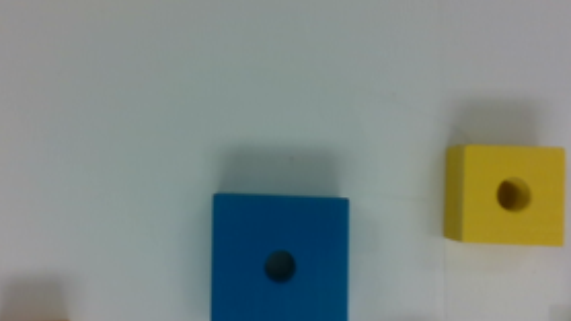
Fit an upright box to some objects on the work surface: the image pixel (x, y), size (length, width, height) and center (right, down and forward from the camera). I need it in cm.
yellow block: [493, 194], [5.4, 4.8, 2.9], [11.2, 1.8, 33.8] cm

